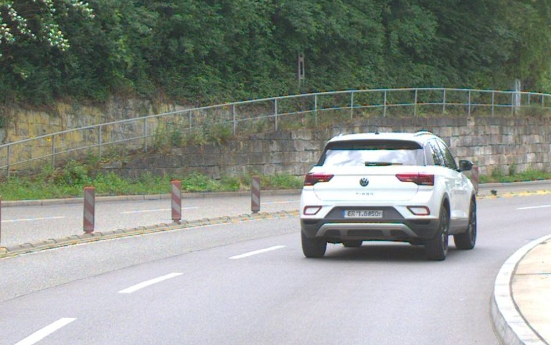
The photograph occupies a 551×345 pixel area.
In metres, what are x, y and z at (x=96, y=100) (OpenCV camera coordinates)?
(-4.22, -1.69, 50.38)

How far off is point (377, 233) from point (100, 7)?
2338cm

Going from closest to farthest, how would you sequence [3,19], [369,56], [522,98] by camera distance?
[3,19], [369,56], [522,98]

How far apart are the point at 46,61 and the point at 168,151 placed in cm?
421

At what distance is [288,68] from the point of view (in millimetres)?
57847

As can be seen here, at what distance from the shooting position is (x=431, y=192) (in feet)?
83.0

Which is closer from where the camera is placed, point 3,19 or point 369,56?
point 3,19

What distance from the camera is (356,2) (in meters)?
59.8

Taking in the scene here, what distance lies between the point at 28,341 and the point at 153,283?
239 inches

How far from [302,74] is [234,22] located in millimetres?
4159

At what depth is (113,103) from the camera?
167ft

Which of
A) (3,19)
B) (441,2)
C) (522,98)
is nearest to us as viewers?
(3,19)

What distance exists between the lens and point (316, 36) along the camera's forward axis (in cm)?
5810

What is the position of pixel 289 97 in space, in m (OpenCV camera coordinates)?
(0.38, -1.99, 57.70)

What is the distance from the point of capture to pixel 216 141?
5209 cm

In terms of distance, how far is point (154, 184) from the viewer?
4787cm

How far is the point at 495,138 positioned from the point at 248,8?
41.8 ft

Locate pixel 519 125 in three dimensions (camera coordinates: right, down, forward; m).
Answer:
(7.60, -1.46, 67.10)

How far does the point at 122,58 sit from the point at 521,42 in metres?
20.1

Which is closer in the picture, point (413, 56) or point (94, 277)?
point (94, 277)

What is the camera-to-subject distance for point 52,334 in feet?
53.5

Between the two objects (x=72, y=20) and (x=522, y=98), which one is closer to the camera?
(x=72, y=20)

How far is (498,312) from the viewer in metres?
19.2
